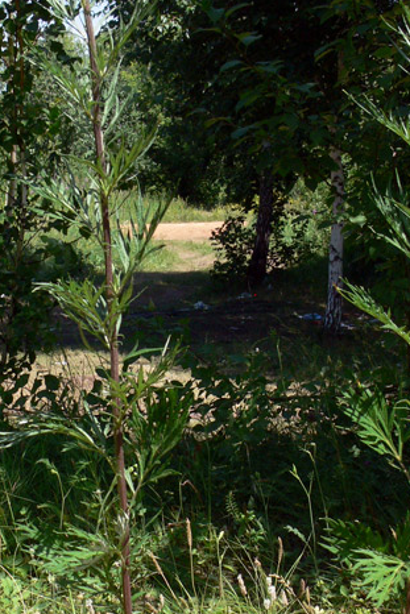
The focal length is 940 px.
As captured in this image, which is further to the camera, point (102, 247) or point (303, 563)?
point (303, 563)

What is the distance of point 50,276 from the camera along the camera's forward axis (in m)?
4.61

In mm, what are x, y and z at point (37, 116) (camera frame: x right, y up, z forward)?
(-775, 876, 4455)

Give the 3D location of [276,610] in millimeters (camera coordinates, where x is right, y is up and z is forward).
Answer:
(233, -993, 2998)

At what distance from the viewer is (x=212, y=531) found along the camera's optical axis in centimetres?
352

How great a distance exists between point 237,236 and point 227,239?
0.69 feet

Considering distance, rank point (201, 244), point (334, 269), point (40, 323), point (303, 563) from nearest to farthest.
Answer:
point (303, 563), point (40, 323), point (334, 269), point (201, 244)

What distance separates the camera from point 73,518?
351 centimetres

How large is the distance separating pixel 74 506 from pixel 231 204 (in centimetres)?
1403

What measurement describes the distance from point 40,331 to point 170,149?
11.4 meters

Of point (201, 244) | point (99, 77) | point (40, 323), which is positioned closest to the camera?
point (99, 77)

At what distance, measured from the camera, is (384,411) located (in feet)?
4.62

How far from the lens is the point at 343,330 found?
1152cm

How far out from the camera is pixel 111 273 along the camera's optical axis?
131 cm

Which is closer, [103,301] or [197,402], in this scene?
[103,301]

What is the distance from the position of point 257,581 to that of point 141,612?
0.40 m

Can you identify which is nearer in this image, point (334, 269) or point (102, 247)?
point (102, 247)

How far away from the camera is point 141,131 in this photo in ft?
4.44

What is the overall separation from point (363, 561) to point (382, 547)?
40 millimetres

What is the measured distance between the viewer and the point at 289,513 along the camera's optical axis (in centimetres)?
394

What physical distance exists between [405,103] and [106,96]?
314 centimetres

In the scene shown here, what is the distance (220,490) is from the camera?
13.3 ft

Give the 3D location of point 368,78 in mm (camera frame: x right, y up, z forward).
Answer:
(828, 1149, 4844)
